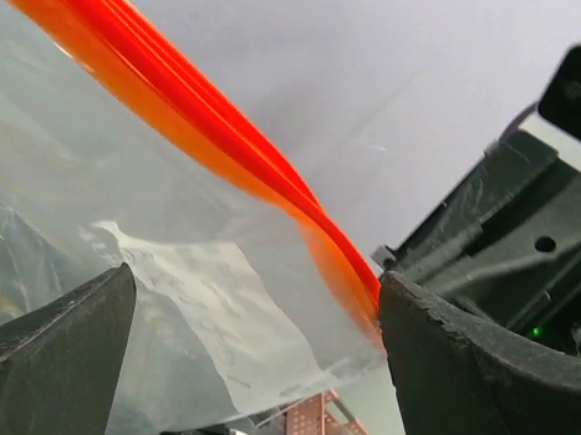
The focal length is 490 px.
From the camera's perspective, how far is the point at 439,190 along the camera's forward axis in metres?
0.610

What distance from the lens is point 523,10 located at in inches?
19.63

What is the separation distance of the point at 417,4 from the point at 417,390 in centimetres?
46.1

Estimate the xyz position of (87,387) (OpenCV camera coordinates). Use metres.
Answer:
(-0.046, 0.039, 0.108)

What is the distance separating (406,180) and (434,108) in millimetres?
94

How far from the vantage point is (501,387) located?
0.242 ft

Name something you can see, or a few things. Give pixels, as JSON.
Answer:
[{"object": "orange zipper", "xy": [182, 101]}]

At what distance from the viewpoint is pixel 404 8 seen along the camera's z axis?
0.489m

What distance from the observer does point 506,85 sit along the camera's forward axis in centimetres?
53.9

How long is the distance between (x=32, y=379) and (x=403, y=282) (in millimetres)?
88

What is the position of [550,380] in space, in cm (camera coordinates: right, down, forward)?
(3.5, 2.2, 6.7)

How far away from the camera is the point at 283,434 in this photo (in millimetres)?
889

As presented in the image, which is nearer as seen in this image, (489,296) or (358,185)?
(489,296)

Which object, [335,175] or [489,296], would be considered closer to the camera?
[489,296]

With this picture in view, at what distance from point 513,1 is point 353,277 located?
451 mm

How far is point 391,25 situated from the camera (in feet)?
1.631

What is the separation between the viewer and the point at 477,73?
53.0 cm

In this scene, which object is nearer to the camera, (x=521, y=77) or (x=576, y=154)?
(x=576, y=154)
